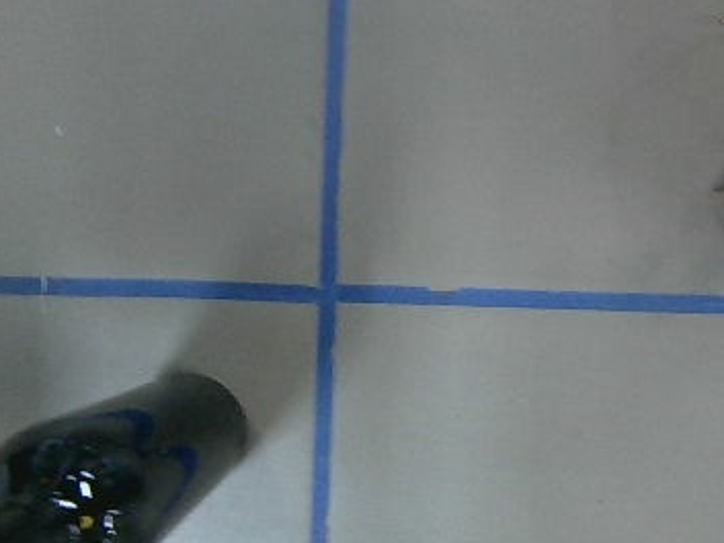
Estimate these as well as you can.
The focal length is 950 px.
Please tell me the depth of the surface at column 261, row 531 as seen from the camera. Measure in centimetres. Number only.
52.2
How far does the surface at column 671, row 447 lie from the point of view of this shot (centimetres)? Number only.
48.7
Find the distance between the surface at column 238, row 357 and the surface at column 421, row 416. Measure in centimetres. Number only.
10.3
Depth estimate for the surface at column 421, row 416, please. Measure in centimetres. Number only.
50.6
From this vantage point, how far off is the surface at column 138, row 177 (centimetres)? Number only.
52.1
